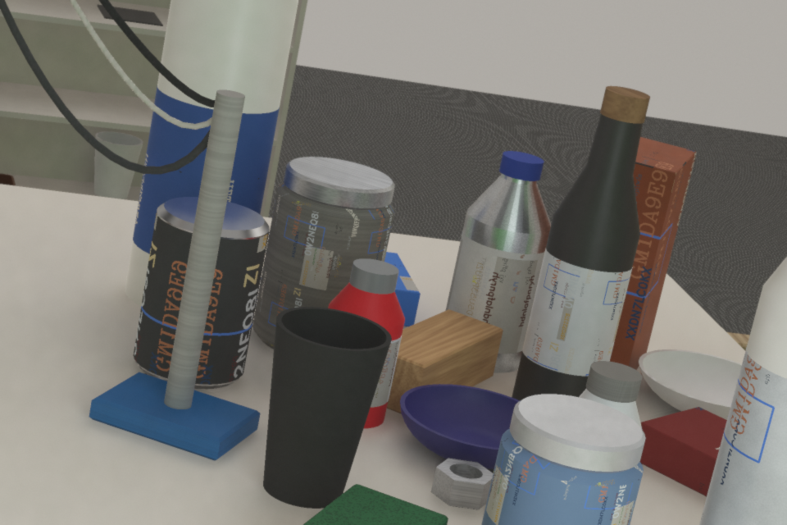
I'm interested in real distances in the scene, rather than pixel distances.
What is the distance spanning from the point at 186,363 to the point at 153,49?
1943 mm

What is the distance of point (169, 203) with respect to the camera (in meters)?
1.22

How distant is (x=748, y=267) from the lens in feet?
14.90

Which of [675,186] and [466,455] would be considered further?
[675,186]

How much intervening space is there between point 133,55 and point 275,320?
5.834ft

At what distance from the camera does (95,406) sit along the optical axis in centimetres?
113.2

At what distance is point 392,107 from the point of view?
5.48 m

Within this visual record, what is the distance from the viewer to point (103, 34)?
2979 millimetres

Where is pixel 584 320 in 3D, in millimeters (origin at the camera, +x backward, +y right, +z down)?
(-1250, 128, 39)

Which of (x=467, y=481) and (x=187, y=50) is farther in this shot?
(x=187, y=50)

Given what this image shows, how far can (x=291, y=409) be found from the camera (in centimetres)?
105.7

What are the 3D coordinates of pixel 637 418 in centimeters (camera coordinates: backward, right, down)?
(-106.8, 14.0, 8.9)

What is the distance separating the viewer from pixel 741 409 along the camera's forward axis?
1014 millimetres

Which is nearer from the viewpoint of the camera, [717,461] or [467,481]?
[717,461]

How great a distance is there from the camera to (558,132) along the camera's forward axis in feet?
18.34

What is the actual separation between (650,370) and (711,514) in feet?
1.16

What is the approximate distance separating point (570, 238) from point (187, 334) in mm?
274
